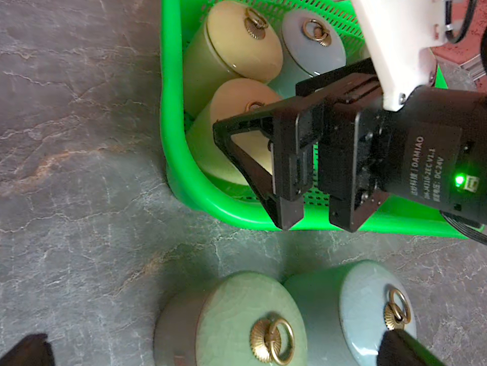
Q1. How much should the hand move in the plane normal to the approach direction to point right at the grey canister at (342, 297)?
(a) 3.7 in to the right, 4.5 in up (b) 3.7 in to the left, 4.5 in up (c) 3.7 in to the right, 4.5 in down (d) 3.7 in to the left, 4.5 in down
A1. c

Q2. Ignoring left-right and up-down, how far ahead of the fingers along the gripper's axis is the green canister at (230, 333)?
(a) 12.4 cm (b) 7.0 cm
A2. b

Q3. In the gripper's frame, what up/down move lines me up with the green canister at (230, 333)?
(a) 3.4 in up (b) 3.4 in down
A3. b

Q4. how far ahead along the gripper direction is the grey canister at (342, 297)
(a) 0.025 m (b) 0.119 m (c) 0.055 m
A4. b

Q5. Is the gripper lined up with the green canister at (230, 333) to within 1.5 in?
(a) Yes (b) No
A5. b

